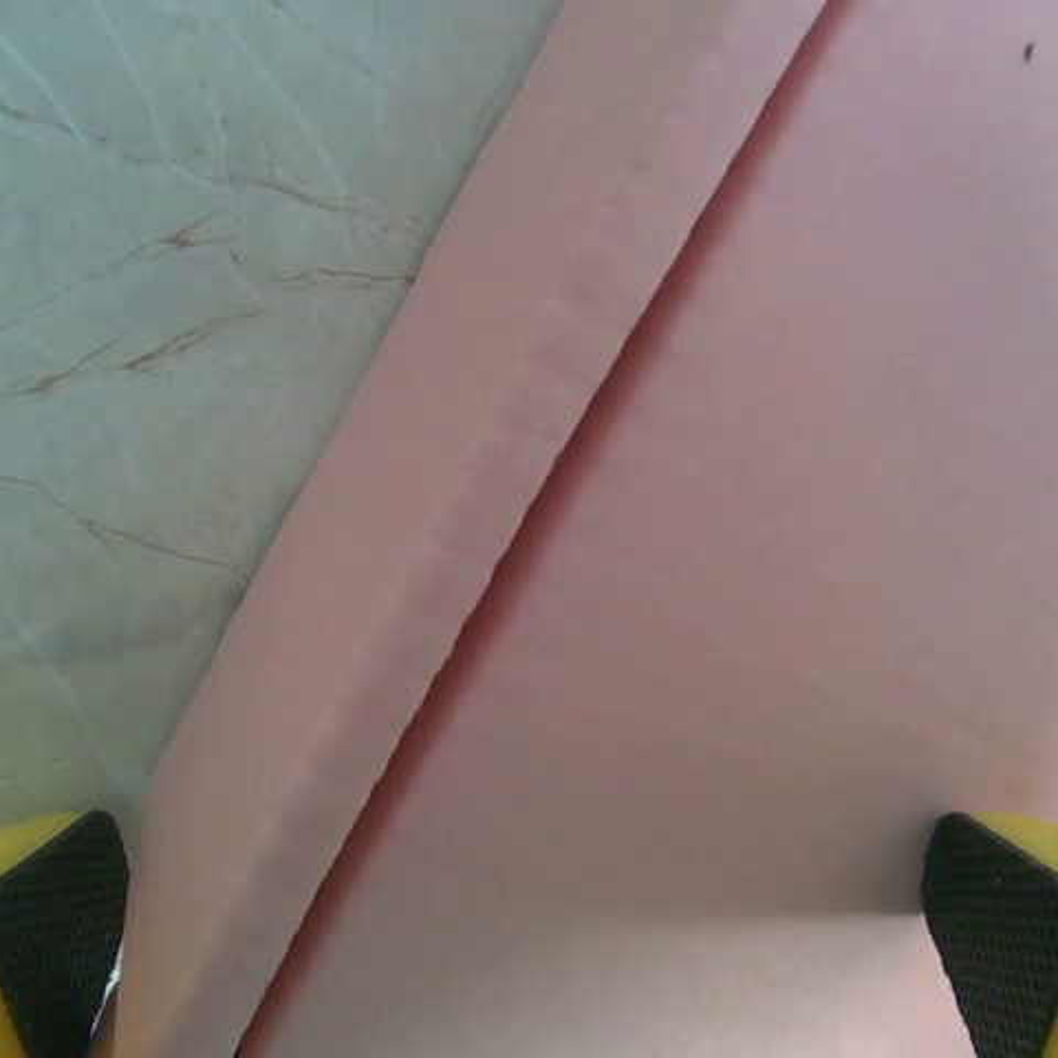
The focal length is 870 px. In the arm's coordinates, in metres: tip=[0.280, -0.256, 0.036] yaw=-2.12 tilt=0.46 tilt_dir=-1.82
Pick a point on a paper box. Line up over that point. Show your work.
Paper box: pixel (882, 552)
Spot straight below the gripper: (523, 859)
Gap right in the image ≈ 0.041 m
Gap up in the image ≈ 0.030 m
Image right, in the arm's axes = (cos(yaw), sin(yaw)) = (cos(-2.12), sin(-2.12)) = (-0.522, -0.853)
Image up, in the arm's axes = (-sin(yaw), cos(yaw)) = (0.853, -0.522)
Move = gap right · image right + gap up · image up = 0.041 · (-0.522, -0.853) + 0.030 · (0.853, -0.522) = (0.004, -0.051) m
Goal = tip + move = (0.280, -0.256) + (0.004, -0.051) = (0.284, -0.307) m
Length of the move = √(0.004² + (-0.051)²) = 0.051 m
Already lined up (within 0.02 m)? 0.051 ≥ 0.02, so no
